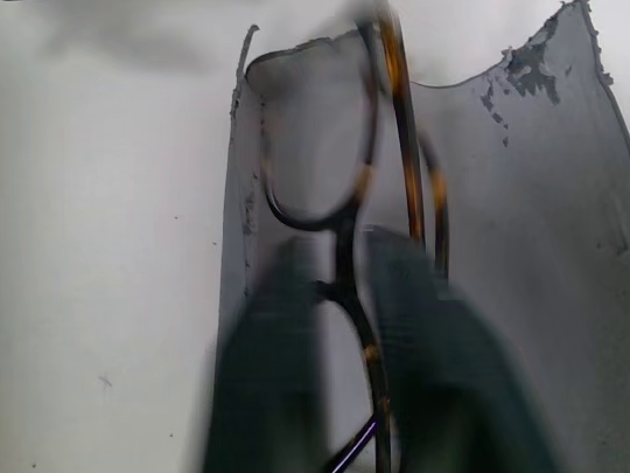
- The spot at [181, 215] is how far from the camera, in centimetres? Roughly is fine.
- around 16 cm
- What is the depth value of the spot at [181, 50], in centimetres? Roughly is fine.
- around 20 cm
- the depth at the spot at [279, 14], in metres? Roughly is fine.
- around 0.20 m
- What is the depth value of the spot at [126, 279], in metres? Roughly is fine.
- around 0.16 m
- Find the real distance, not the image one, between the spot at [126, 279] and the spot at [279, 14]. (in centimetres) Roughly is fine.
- around 13 cm
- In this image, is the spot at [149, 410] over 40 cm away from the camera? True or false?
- false
